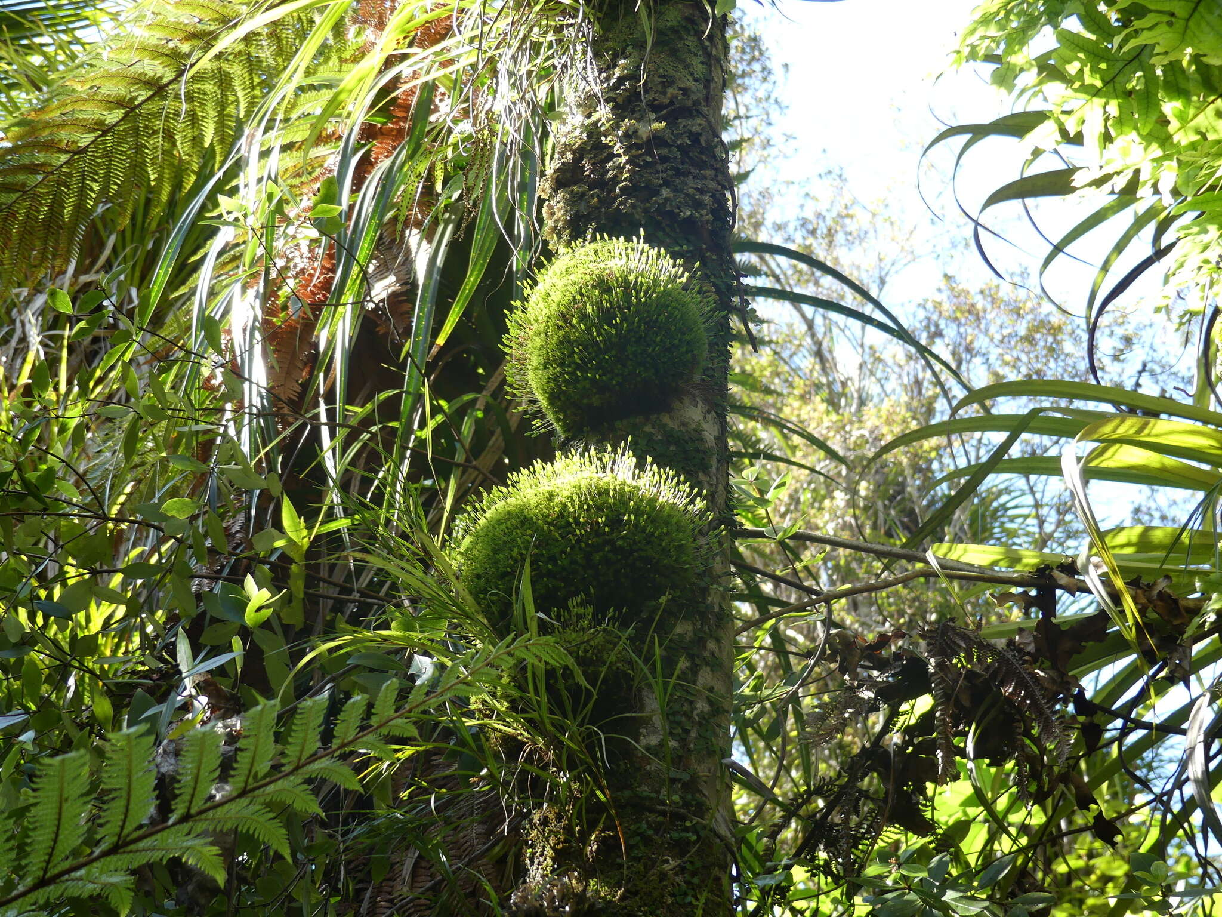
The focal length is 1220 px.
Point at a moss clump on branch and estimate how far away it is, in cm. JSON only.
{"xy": [583, 538], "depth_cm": 103.8}
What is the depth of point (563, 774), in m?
0.989
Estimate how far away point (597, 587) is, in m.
1.046
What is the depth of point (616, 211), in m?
1.205
